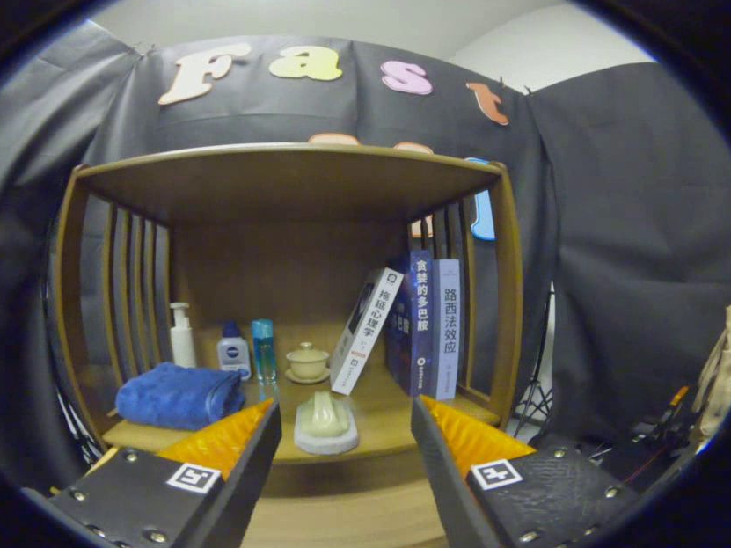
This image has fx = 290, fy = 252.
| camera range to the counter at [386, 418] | 35.8 cm |
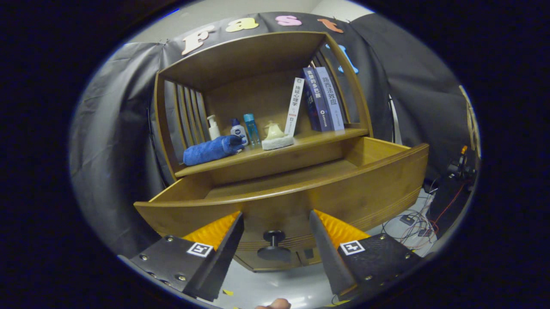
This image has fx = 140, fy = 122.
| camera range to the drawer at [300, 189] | 13.9 cm |
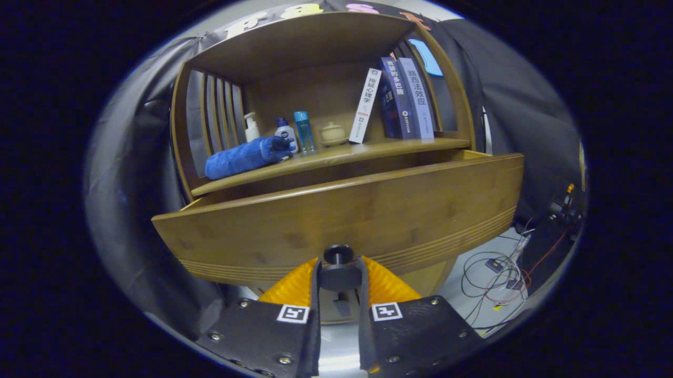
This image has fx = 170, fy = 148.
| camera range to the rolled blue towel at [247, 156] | 27.5 cm |
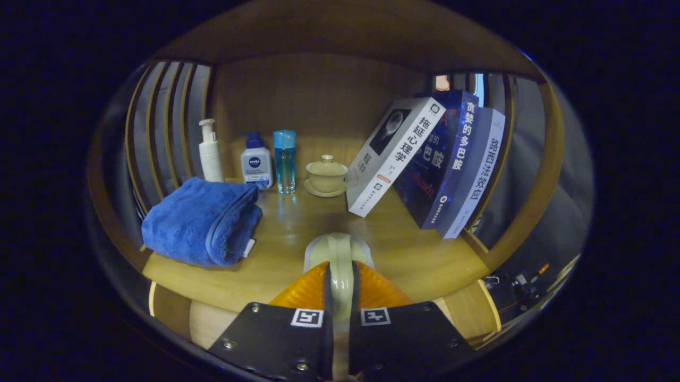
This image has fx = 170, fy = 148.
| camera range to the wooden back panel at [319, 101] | 31.9 cm |
